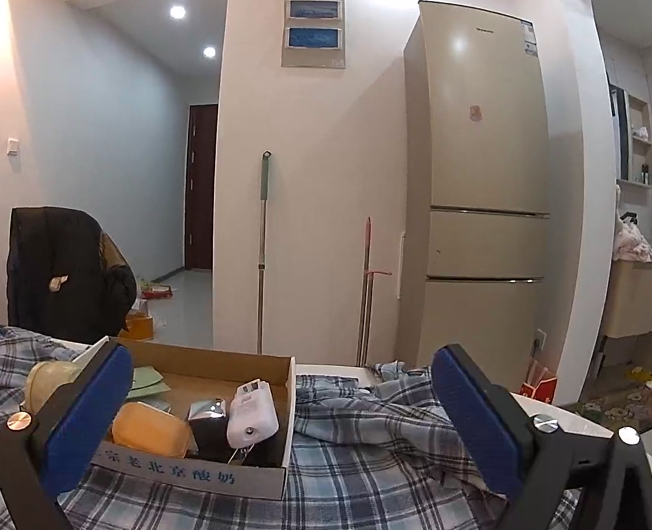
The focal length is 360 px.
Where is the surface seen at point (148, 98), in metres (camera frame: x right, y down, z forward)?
(-1.765, -1.692, 3.011)

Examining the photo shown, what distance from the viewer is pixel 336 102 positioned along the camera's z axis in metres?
1.610

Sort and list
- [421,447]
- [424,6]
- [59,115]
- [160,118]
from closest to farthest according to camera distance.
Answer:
1. [421,447]
2. [424,6]
3. [59,115]
4. [160,118]

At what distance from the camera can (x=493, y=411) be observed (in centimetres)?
7.9

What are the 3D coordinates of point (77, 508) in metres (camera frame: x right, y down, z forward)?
(-0.172, 0.186, 0.168)

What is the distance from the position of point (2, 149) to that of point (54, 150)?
0.496 m

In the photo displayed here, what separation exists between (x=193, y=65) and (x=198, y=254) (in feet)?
7.720

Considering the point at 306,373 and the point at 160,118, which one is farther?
the point at 160,118

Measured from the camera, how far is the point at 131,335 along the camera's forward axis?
2.070 meters

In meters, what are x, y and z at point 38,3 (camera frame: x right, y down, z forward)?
(-1.739, -1.628, 1.206)

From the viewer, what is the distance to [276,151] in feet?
5.418

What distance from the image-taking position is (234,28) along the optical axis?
1.544 m

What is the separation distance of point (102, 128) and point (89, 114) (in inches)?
8.28

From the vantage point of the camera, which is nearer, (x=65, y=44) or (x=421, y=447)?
(x=421, y=447)

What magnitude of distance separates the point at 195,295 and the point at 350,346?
2.082 metres

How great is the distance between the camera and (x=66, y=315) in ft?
3.946

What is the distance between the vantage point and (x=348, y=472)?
0.273m

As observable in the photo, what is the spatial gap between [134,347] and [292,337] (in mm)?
1412

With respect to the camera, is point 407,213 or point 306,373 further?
point 407,213

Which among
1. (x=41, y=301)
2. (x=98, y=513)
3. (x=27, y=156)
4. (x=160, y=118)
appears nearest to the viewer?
(x=98, y=513)

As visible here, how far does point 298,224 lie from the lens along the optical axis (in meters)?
1.697

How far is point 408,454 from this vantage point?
0.957 ft

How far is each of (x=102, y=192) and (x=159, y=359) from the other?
2.707 m
